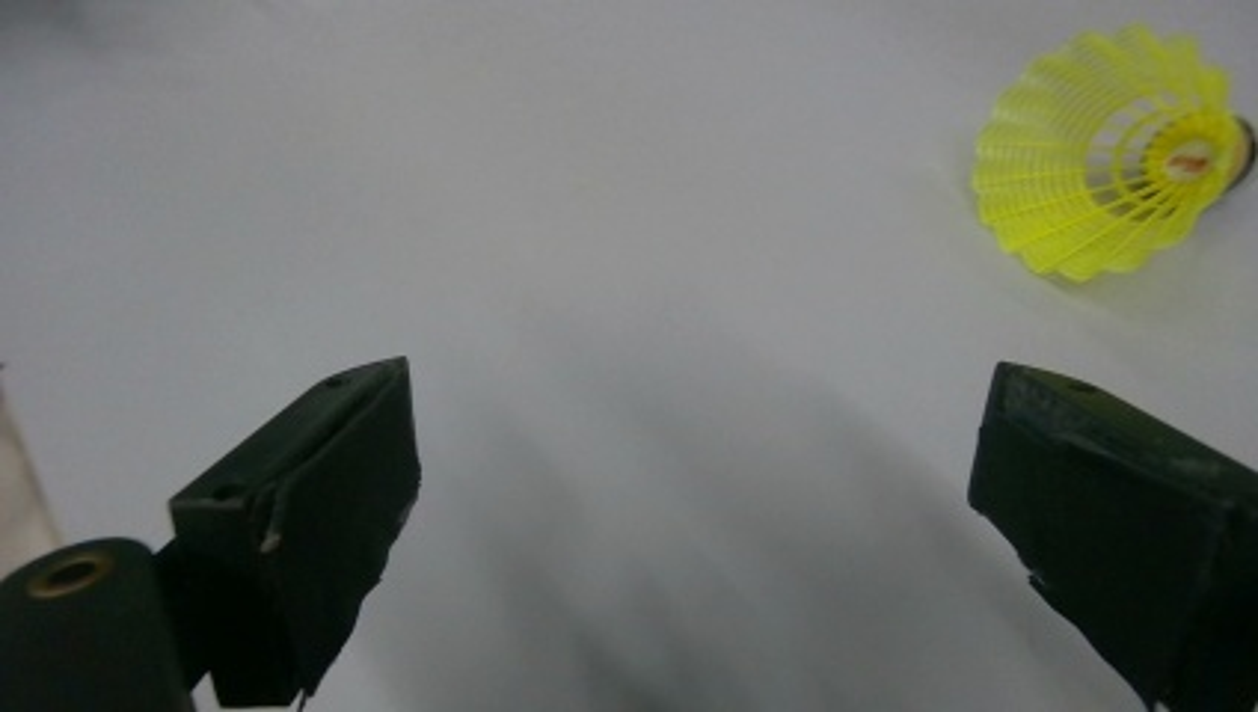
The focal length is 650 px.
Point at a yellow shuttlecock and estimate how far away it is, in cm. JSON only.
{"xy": [1125, 161], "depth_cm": 19.8}
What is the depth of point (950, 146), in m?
0.22
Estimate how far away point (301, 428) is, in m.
0.07
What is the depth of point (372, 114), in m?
0.24
